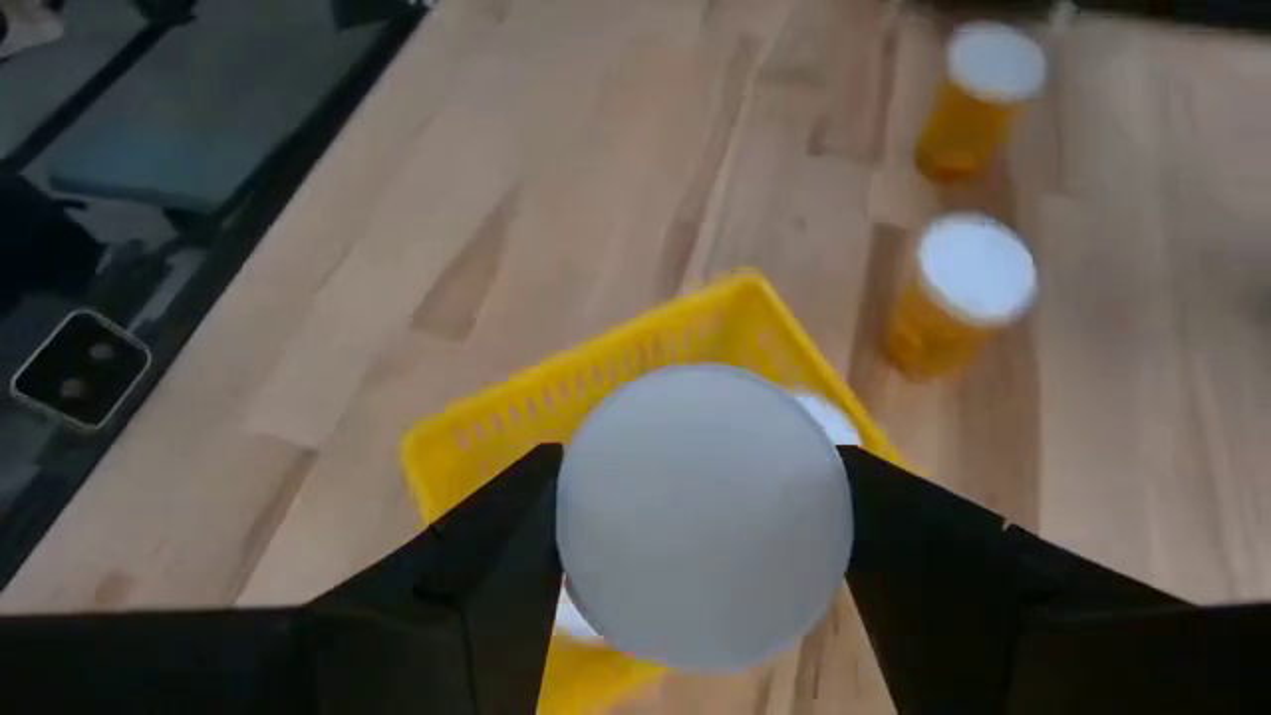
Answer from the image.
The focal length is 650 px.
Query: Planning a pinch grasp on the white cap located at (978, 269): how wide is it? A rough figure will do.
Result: A gripper closing on the white cap located at (978, 269) needs an opening of about 2 inches.
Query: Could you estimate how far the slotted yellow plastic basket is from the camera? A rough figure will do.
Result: The distance from the camera to the slotted yellow plastic basket comes out to 11 inches.
